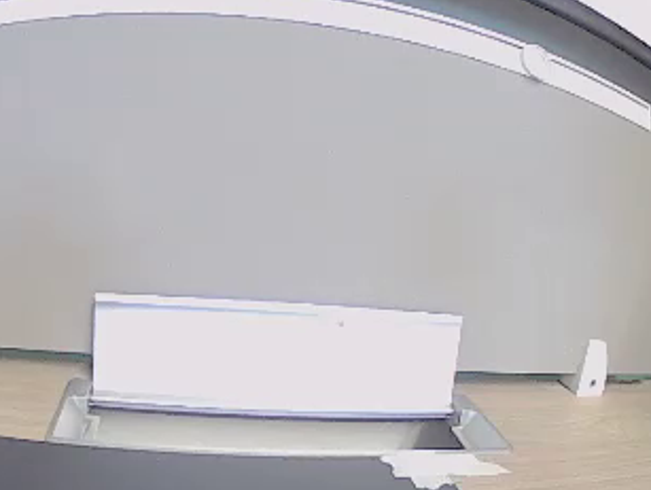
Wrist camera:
**Range to pixel (x=605, y=149)? In m, please. Roughly is fine.**
About 0.53 meters

**Estimate the real-world distance between pixel (x=448, y=124) and pixel (x=401, y=376). In m, please. Roughly is fine.**
About 0.22 meters

**Please determine how far apart pixel (x=223, y=336) and pixel (x=94, y=41) are. In m, please. Roughly is fine.**
About 0.27 meters

**Quick check: how far is pixel (x=350, y=351) from pixel (x=605, y=149)? In m, please. Roughly is fine.**
About 0.34 meters

**Can you tell how far pixel (x=350, y=351) is from the camera? In m, please. Roughly is fine.**
About 0.49 meters

